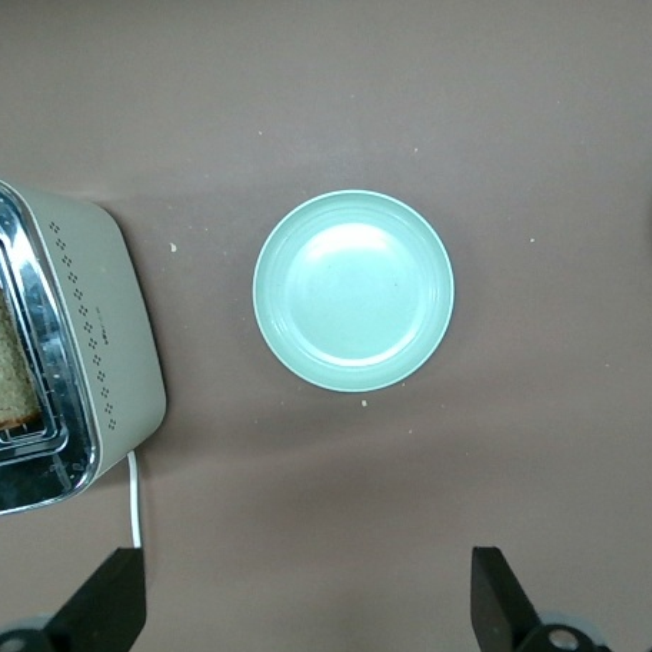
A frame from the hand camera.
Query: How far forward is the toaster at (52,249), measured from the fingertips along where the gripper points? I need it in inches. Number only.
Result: 9.9
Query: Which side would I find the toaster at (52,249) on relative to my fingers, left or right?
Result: left
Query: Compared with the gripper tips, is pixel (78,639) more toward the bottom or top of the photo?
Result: bottom
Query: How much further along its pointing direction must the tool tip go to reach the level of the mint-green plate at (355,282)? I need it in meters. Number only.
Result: 0.406
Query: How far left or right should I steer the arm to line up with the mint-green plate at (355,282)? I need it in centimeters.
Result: 2.0 right
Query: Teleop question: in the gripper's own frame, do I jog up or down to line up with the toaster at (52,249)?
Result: up
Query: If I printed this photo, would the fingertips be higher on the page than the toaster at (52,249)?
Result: no
